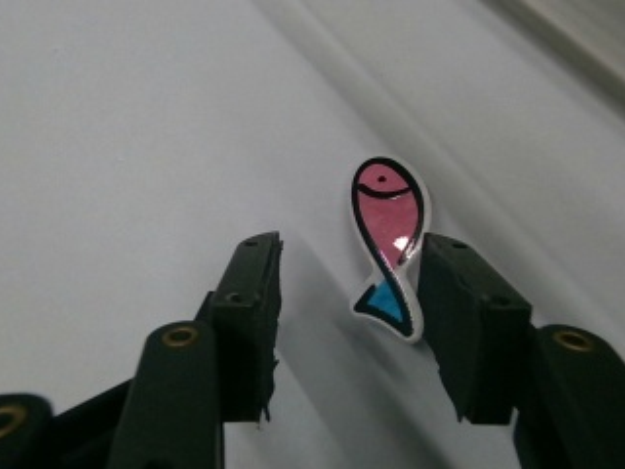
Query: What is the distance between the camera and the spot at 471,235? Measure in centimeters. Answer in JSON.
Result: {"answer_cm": 12.0}
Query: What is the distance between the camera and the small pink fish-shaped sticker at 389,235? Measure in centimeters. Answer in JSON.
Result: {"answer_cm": 11.6}
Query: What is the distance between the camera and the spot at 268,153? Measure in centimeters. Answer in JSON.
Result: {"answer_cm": 13.3}
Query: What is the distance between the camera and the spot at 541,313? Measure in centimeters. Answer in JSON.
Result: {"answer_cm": 11.1}
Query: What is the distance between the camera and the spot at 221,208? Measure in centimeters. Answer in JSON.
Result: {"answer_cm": 12.6}
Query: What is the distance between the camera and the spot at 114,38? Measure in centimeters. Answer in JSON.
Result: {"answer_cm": 15.4}
